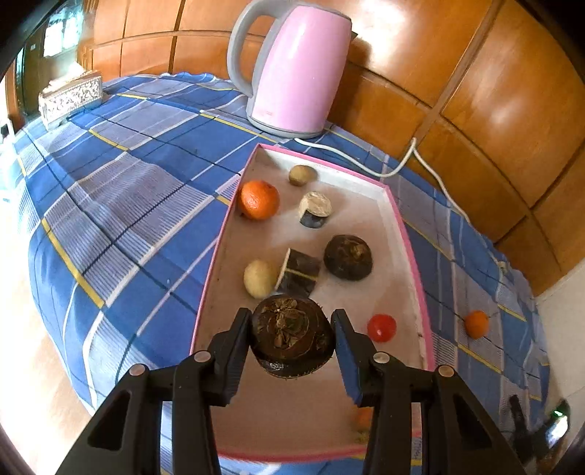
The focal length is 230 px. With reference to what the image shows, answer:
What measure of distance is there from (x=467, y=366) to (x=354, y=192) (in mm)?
293

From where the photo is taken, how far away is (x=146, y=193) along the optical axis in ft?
0.65

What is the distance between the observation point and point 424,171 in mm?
424

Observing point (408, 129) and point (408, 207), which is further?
point (408, 129)

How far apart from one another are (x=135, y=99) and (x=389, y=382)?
62.3cm

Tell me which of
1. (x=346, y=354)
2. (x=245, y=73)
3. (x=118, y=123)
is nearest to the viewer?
(x=346, y=354)

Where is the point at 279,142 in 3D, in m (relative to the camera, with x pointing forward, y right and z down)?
(0.322, -0.017, -0.176)

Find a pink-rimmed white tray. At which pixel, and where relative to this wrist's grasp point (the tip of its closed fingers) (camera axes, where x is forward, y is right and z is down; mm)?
[410,249], offset (93, 132, -41)

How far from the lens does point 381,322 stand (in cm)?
16.7

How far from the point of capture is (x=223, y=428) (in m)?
0.11

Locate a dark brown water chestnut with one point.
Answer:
(293,338)

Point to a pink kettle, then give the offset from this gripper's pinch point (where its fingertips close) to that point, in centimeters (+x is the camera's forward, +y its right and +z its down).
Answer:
(298, 69), offset (11.5, 1.2, -30.3)

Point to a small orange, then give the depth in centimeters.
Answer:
[476, 323], 22.0 centimeters

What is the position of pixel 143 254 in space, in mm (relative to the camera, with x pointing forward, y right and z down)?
(161, -125, 0)

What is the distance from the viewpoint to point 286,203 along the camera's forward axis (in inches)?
9.52

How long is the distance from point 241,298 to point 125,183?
193 millimetres

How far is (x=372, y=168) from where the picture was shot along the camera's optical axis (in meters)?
0.37

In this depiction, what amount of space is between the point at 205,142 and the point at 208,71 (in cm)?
43.1

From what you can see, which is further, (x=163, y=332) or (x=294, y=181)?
(x=294, y=181)

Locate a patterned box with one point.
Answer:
[71,97]

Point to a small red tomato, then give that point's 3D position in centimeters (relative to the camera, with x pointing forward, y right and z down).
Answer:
[381,328], at (16.5, 7.4, 6.0)

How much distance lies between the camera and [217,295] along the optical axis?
16.3 centimetres

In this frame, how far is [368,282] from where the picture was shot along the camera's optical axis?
21.4cm
